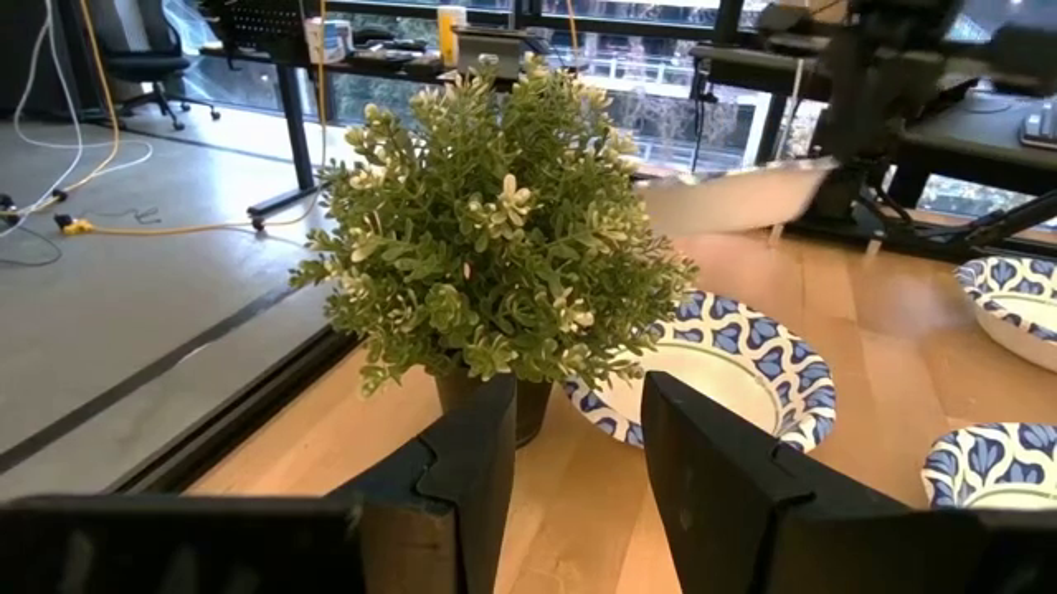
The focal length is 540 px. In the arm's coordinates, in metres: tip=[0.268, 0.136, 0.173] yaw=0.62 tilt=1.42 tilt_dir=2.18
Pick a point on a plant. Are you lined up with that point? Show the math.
Plant: pixel (488, 248)
Going straight down, the gripper lands: below the image
Error right in the image: about -0.029 m
Error up in the image: about 0.128 m
Image right, in the arm's axes = (cos(yaw), sin(yaw)) = (cos(0.62), sin(0.62)) = (0.814, 0.581)
Image up, in the arm's axes = (-sin(yaw), cos(yaw)) = (-0.581, 0.814)
Move = error right * image right + error up * image up = -0.029 * (0.814, 0.581) + 0.128 * (-0.581, 0.814) = (-0.098, 0.087) m
Goal = tip + move = (0.268, 0.136) + (-0.098, 0.087) = (0.170, 0.223) m
Distance to move = sqrt((-0.098)^2 + 0.087^2) = 0.131 m
Lined up (within 0.02 m)? 0.131 >= 0.02, so no
